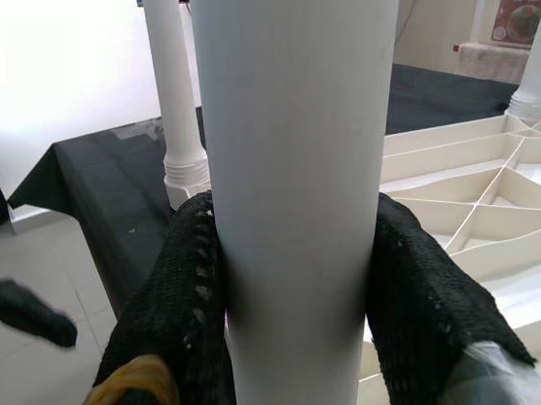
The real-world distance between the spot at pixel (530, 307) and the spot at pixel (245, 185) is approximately 11 inches.
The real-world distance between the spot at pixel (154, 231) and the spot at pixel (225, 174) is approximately 14 inches.
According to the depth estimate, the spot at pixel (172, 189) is 17 inches from the camera.
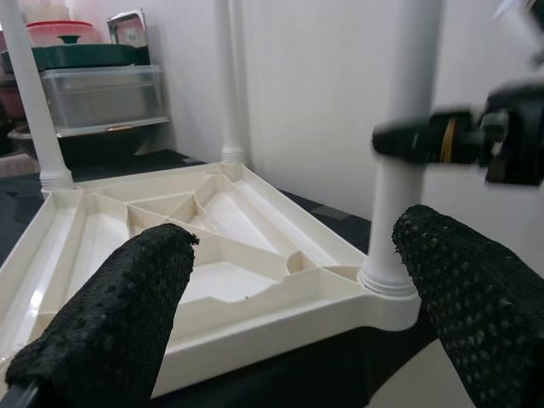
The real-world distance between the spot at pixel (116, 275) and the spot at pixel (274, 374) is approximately 9 inches.
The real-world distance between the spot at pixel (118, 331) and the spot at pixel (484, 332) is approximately 3 inches.
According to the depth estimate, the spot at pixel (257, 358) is 10 inches from the camera.
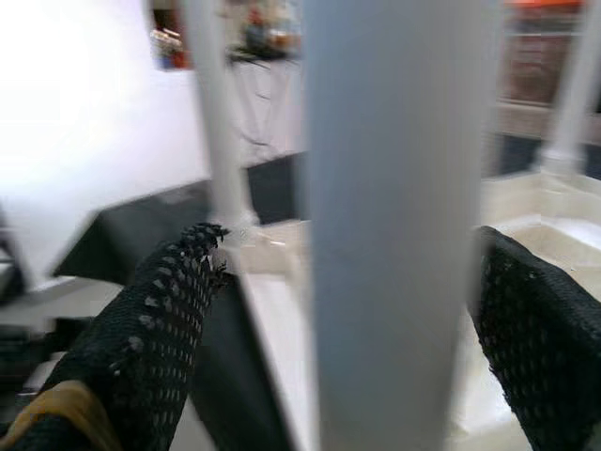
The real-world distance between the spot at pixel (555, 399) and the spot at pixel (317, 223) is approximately 2 inches.
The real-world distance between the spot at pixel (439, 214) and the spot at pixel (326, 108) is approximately 1 inch.
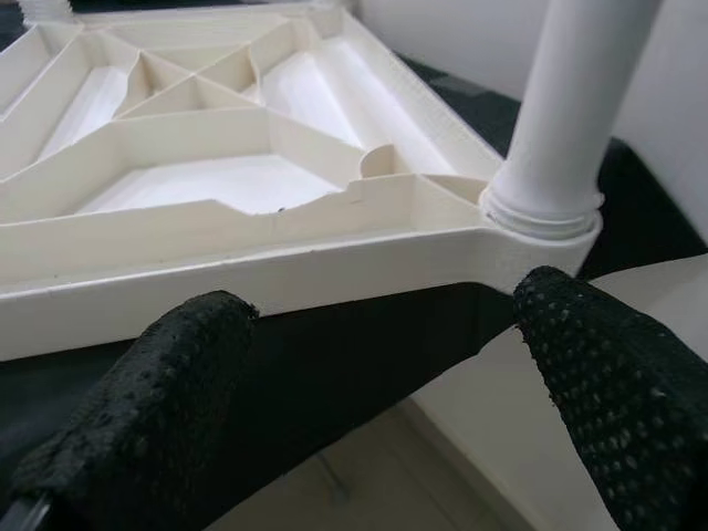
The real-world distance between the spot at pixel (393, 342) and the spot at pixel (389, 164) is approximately 4 inches.
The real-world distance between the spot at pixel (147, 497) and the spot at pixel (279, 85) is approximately 16 inches.
